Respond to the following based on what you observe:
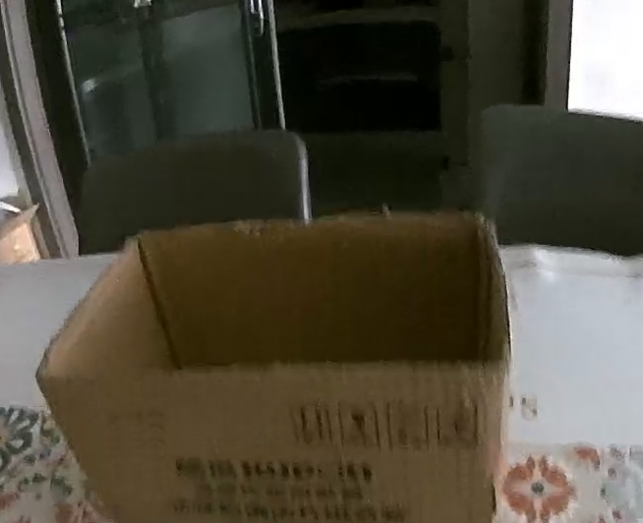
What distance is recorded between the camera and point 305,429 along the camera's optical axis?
10.32 inches

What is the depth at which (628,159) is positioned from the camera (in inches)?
28.74

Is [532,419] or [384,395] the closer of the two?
[384,395]

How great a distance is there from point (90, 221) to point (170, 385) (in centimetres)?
65.2

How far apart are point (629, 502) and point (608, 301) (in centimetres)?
25.1

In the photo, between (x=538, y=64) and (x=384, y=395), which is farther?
(x=538, y=64)

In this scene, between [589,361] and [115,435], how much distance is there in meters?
0.366

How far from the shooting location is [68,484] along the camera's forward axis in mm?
416

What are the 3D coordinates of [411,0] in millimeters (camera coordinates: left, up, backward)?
(-379, 1329, -2828)

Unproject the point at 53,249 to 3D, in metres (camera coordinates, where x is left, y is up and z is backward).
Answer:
(0.895, 0.088, -1.901)

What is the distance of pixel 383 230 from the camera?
36.8cm

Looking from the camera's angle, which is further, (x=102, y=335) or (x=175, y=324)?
(x=175, y=324)

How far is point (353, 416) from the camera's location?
0.831ft

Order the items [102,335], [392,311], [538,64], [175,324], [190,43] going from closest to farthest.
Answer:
[102,335]
[392,311]
[175,324]
[538,64]
[190,43]

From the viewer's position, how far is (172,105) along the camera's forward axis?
170.3 cm

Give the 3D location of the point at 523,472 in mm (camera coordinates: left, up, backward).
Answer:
(-131, -136, -362)

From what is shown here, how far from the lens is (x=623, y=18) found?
3.836 ft

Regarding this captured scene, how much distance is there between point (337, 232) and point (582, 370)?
235 mm

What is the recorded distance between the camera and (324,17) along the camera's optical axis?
117.37 inches

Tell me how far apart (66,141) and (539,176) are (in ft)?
5.059

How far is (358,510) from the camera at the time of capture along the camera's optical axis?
0.288 metres

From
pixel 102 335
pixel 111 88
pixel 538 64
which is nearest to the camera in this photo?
pixel 102 335

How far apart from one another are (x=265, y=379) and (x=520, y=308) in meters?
0.352
